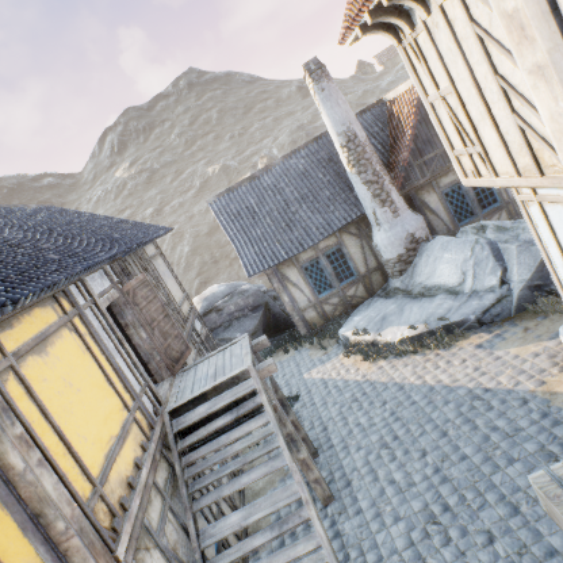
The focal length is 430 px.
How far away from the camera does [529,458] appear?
7259mm

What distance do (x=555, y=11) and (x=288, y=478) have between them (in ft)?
30.0

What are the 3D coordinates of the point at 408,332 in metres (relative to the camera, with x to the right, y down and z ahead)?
(3.31, 1.34, 12.18)

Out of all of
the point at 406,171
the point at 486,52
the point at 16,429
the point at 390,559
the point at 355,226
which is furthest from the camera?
the point at 355,226

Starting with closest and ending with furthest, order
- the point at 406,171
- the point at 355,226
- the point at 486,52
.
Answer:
1. the point at 486,52
2. the point at 406,171
3. the point at 355,226

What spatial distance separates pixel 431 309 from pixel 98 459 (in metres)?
9.70

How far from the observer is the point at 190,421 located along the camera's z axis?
23.7ft

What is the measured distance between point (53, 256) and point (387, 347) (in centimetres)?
888

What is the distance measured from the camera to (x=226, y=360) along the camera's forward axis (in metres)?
8.45

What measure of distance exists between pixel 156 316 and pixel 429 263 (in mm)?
8285

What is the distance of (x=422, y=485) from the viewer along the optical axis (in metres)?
7.70

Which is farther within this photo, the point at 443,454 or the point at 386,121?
the point at 386,121

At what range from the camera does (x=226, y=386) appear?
7.51 meters

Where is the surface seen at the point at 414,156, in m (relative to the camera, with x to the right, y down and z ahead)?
(4.17, -4.03, 14.38)

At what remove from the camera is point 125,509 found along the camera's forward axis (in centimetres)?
510

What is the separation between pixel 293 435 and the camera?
26.0 ft

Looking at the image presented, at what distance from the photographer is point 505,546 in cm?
620

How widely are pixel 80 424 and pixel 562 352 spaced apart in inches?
344

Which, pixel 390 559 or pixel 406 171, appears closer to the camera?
pixel 390 559

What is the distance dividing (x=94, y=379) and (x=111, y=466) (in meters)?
1.28

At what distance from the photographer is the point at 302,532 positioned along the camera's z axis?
26.0 feet

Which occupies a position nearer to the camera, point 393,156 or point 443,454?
point 443,454

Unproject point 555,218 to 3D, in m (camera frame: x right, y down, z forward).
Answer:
(3.88, -0.92, 6.74)
